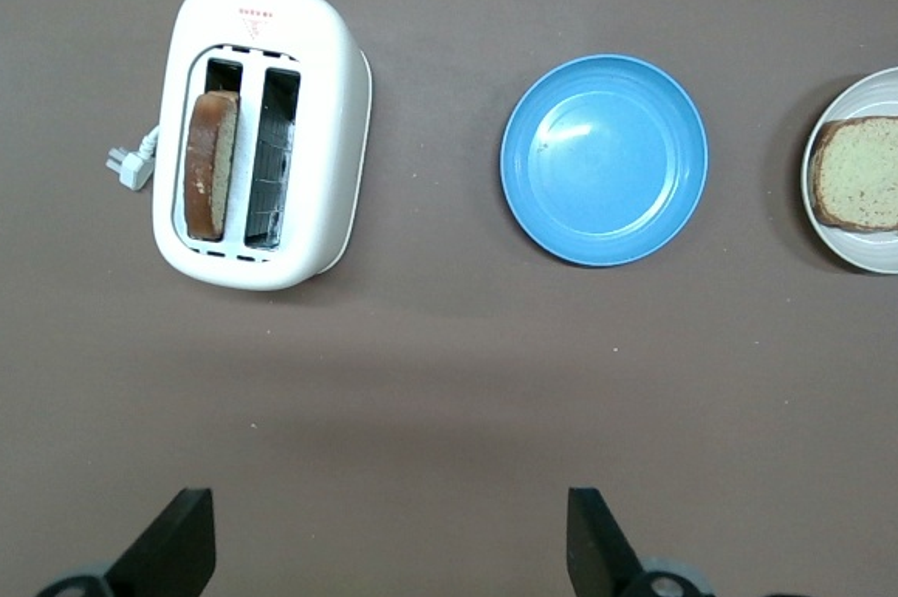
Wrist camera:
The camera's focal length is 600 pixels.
Prompt: The toaster — left of the gripper or not?
(A) Yes (B) No
Response: (A)

Prompt: How much more must the gripper move forward for its fingers to be level with the toaster?
(A) 0.454 m (B) 0.754 m (C) 0.273 m
Response: (C)

Prompt: Along the gripper frame's vertical axis, how far is the toaster from where the gripper points?
(A) up 0.202 m (B) down 0.202 m
Response: (A)

